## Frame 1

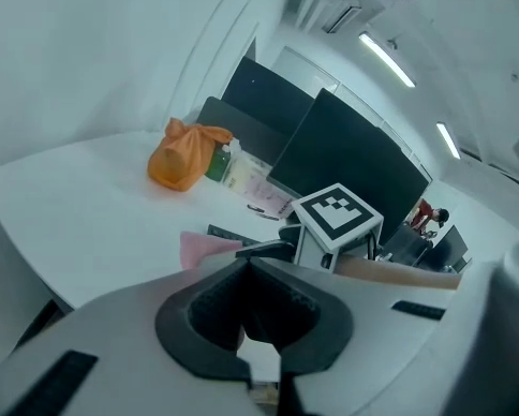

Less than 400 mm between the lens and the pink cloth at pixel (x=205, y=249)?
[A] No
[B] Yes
B
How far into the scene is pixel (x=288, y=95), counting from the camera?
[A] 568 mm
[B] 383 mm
A
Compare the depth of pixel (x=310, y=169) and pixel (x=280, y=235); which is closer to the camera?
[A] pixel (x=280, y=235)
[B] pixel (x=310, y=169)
A
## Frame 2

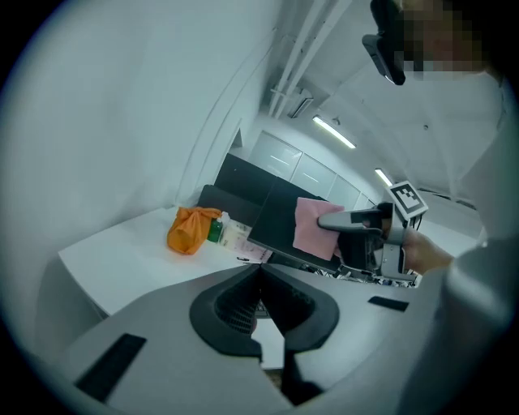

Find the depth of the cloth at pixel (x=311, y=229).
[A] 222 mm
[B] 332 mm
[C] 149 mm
A
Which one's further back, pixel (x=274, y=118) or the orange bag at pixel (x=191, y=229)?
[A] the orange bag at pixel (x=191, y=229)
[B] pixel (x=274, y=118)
B
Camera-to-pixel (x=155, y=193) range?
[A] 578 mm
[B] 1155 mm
A
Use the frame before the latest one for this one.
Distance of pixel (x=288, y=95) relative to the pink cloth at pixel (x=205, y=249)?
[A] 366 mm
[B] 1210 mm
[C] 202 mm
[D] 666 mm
D
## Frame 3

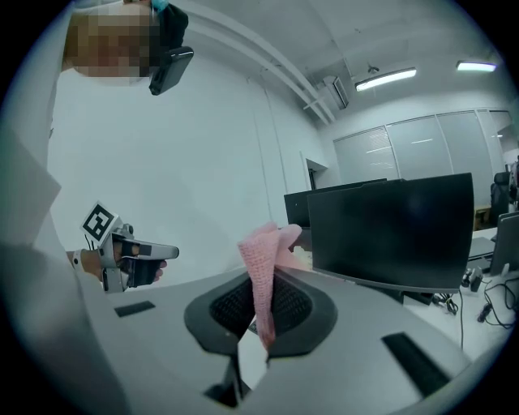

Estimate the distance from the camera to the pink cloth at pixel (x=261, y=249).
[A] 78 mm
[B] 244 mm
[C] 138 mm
A
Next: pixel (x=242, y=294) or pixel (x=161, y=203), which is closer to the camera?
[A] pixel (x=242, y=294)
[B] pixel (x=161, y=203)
A
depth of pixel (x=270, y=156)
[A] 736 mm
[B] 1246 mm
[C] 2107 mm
B
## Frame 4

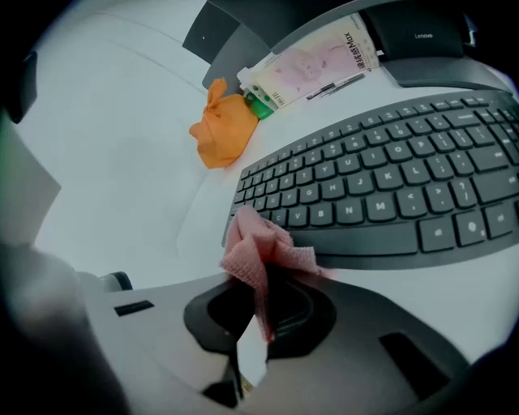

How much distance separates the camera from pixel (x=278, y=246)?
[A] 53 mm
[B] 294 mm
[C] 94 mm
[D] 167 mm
C
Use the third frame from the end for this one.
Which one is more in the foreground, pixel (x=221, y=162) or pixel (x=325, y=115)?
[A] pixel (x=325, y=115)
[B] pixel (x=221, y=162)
B
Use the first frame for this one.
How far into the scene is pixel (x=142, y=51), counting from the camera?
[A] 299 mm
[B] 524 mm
A
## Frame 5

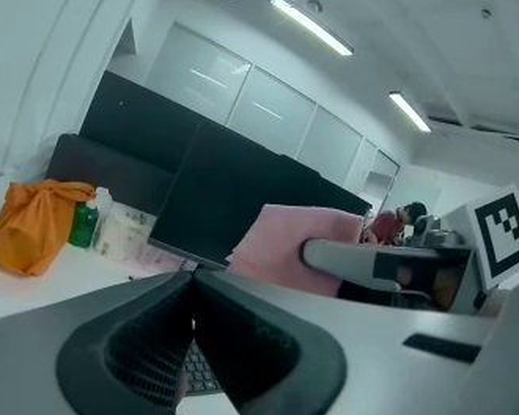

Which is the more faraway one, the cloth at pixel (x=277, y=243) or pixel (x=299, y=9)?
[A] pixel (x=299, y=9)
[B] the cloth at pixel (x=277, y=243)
A
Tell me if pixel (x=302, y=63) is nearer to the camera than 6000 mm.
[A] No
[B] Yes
B
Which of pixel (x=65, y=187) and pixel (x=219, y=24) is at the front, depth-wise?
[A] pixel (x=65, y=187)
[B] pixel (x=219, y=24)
A
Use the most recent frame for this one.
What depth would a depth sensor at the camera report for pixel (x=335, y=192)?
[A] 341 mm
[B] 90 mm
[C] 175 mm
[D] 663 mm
D
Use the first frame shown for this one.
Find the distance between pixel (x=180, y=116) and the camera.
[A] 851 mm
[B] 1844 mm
A
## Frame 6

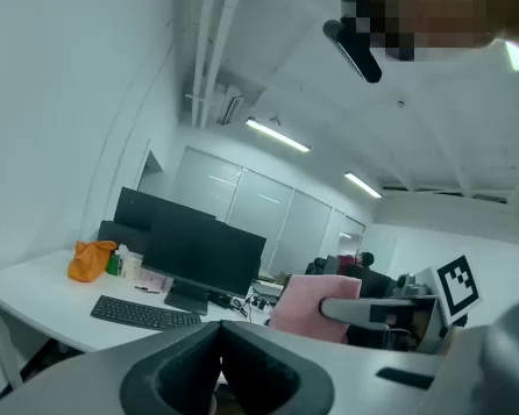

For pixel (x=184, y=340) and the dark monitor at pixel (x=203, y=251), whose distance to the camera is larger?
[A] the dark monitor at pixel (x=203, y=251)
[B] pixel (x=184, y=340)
A
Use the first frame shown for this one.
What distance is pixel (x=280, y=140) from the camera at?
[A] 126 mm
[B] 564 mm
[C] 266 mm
B
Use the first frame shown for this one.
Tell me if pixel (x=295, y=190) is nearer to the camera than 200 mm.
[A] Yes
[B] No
B
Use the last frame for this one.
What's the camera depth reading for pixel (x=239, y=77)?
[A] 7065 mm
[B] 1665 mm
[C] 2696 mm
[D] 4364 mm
C
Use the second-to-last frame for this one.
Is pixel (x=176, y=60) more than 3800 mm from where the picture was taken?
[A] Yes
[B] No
B
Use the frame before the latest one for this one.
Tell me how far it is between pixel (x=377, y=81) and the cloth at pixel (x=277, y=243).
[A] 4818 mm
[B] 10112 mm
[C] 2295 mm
A
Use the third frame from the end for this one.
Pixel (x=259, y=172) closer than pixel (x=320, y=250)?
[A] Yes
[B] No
B
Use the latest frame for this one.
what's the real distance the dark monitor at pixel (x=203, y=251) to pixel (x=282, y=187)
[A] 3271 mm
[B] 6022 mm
A
